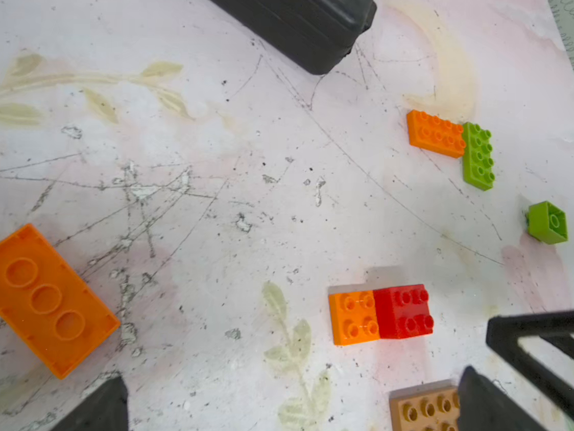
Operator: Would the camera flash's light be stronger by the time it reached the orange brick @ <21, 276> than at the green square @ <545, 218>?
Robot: yes
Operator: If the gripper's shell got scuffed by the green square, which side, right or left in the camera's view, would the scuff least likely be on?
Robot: left
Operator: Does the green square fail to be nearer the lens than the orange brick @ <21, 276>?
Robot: yes
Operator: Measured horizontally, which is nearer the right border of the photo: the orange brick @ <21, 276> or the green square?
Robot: the green square
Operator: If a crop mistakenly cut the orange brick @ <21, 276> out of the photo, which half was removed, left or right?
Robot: left
